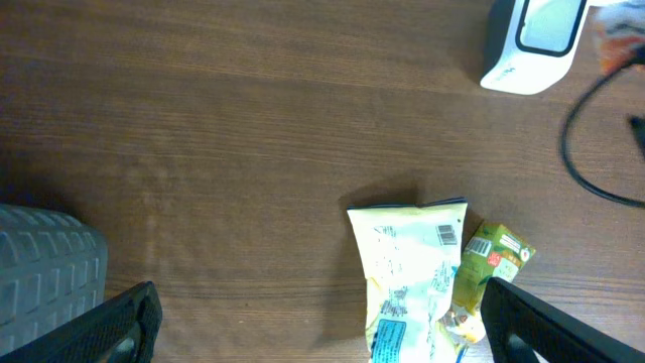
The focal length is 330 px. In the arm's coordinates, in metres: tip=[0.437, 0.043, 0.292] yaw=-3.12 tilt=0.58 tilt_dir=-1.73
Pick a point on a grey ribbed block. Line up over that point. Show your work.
Grey ribbed block: at (52, 248)
Going straight down, the gripper lands at: (293, 238)
Offset right in the picture ≈ -0.202 m
Offset up in the picture ≈ -0.004 m
Picture right, in the arm's axes = (cos(yaw), sin(yaw)) = (cos(-3.12), sin(-3.12)) = (-1.000, -0.022)
Picture up, in the arm's axes = (-sin(yaw), cos(yaw)) = (0.022, -1.000)
Move = offset right × picture right + offset up × picture up = -0.202 × (-1.000, -0.022) + (-0.004) × (0.022, -1.000) = (0.202, 0.008) m
Goal = tip + move = (0.437, 0.043) + (0.202, 0.008) = (0.639, 0.051) m
Length of the move = √(0.202² + 0.008²) = 0.202 m
Lined up before moving (within 0.02 m)? 0.202 ≥ 0.02, so no
